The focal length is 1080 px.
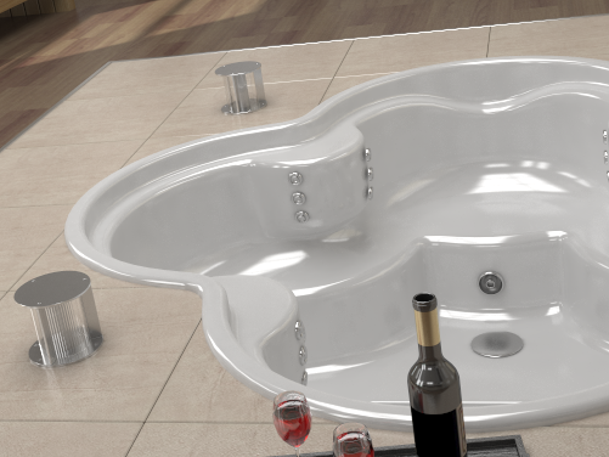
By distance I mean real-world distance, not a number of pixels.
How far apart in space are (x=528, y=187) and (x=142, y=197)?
127cm

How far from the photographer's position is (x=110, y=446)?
1.78 meters

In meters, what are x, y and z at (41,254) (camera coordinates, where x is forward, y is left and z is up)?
(2.57, 0.63, -0.06)

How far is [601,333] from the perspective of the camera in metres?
3.09

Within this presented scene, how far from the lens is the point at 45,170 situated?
3.14m

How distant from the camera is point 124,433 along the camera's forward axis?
5.94ft

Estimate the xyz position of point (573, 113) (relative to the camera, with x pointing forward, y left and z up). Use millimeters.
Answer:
(3349, -817, 353)

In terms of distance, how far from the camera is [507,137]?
138 inches

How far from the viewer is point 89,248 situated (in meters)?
2.50

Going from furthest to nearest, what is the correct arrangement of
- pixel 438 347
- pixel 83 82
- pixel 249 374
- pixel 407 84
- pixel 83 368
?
1. pixel 83 82
2. pixel 407 84
3. pixel 83 368
4. pixel 249 374
5. pixel 438 347

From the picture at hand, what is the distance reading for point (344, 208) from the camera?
10.3 ft

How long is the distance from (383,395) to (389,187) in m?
0.77

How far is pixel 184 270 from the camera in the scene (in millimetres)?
3117

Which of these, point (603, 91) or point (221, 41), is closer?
point (603, 91)

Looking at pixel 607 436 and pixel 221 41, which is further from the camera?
pixel 221 41

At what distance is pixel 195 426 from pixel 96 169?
143 cm

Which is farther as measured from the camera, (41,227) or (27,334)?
(41,227)

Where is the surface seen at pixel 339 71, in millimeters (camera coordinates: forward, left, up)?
(3682, -120, 539)

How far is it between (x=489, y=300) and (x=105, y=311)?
1.43m

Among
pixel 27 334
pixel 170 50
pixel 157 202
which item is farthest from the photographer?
pixel 170 50

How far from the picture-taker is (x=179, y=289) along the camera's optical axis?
2.29 metres

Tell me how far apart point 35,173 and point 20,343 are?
107 centimetres

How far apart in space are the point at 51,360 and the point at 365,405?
643mm
